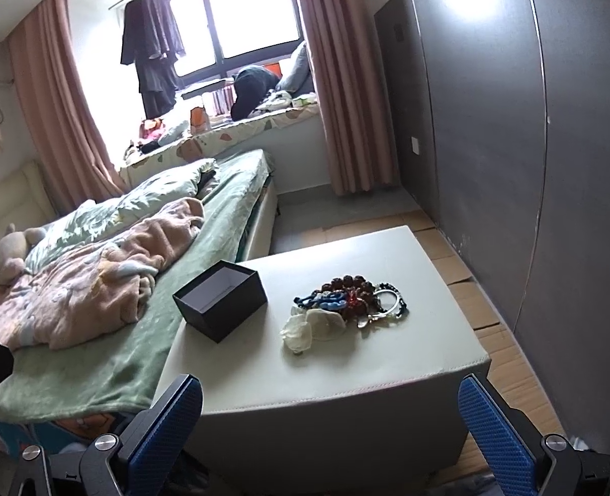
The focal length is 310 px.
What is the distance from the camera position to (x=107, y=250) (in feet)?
2.36

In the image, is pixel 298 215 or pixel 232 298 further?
pixel 298 215

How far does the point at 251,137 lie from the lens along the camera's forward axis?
192.6 cm

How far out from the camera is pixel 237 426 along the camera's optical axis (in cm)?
33.0

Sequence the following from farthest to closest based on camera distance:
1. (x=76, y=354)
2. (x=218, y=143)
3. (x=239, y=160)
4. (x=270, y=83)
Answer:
(x=270, y=83) → (x=218, y=143) → (x=239, y=160) → (x=76, y=354)

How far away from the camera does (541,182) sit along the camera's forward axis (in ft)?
1.82

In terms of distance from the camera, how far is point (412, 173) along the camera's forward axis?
1693 mm

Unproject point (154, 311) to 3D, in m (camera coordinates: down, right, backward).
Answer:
(0.118, -0.303, -0.558)

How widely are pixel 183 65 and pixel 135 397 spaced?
3062 mm

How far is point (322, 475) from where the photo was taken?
418mm

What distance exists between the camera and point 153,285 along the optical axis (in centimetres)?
63.7

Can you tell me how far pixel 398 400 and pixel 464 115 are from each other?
95.2 centimetres

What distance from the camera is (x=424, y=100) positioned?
1.19 metres

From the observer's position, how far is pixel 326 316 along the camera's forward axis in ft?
1.30

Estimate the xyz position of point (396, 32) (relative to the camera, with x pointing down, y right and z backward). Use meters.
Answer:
(-1.106, 0.423, -1.234)

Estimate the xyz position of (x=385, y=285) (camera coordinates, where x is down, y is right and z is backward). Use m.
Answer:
(0.057, 0.122, -0.457)

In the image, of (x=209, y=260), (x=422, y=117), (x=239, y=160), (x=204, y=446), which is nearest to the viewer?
(x=204, y=446)

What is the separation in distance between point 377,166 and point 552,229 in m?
1.46

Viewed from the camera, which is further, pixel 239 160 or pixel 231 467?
pixel 239 160

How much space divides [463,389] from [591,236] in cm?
58.8

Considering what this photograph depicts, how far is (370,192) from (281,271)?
62.46 inches

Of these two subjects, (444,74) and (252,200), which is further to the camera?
(252,200)

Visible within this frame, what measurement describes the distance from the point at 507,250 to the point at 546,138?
15.42 inches
